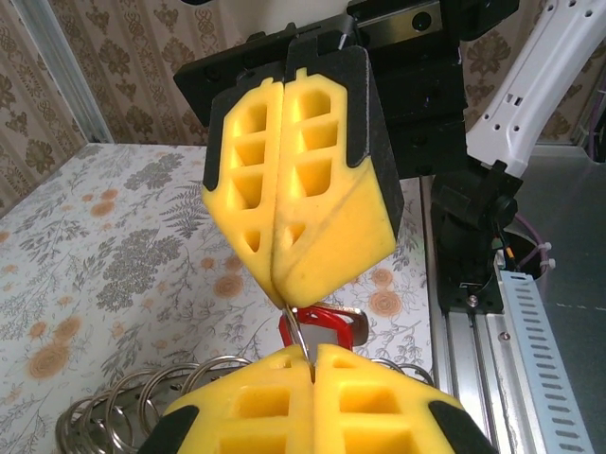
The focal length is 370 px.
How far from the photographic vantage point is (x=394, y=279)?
18.87 inches

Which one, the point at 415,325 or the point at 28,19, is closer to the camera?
the point at 415,325

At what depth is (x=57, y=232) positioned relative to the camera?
1.948 feet

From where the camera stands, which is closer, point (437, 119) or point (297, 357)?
point (297, 357)

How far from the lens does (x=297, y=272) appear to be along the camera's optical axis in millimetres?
90

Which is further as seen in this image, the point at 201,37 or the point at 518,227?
the point at 201,37

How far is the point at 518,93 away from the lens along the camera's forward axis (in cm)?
36.6

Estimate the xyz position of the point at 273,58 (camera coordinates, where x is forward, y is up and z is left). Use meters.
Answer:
(0.127, 0.059, 0.011)

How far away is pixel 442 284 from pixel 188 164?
51.6cm

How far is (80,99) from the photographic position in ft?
2.63

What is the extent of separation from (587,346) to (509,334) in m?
0.08

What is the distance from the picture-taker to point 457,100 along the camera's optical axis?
132 mm

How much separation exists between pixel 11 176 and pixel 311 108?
805mm

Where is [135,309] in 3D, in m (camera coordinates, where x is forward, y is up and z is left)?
(0.471, -0.105, 0.219)

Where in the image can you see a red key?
(331, 322)

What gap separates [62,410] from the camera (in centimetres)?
38.0

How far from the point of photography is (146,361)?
0.41 metres

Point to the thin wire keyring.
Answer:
[298,335]

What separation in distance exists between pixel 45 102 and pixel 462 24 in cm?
87.7
